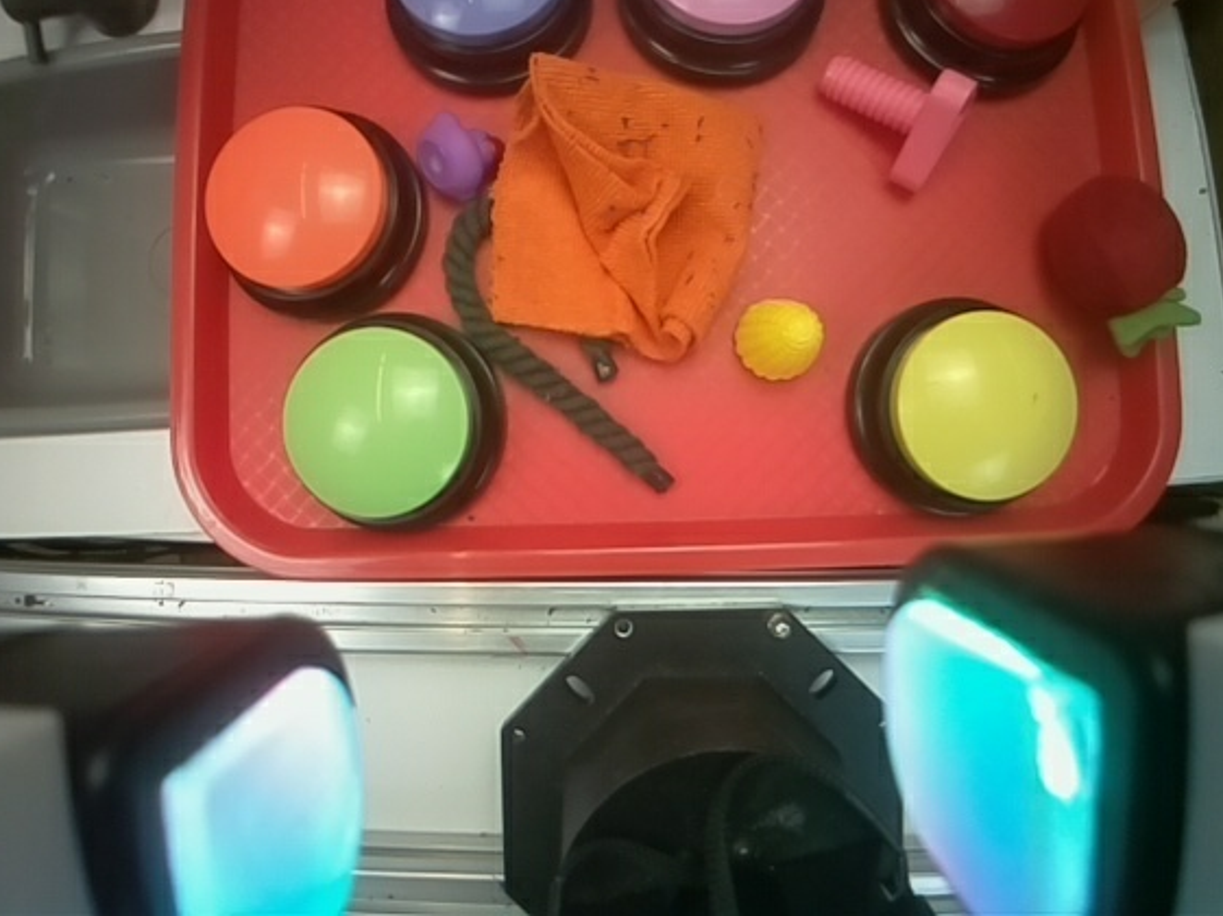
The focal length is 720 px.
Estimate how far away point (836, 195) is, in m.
0.30
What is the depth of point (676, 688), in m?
0.27
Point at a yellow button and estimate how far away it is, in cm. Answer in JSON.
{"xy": [979, 406], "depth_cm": 26.0}
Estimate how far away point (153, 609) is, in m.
0.30
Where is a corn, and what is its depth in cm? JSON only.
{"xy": [779, 339], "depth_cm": 27.4}
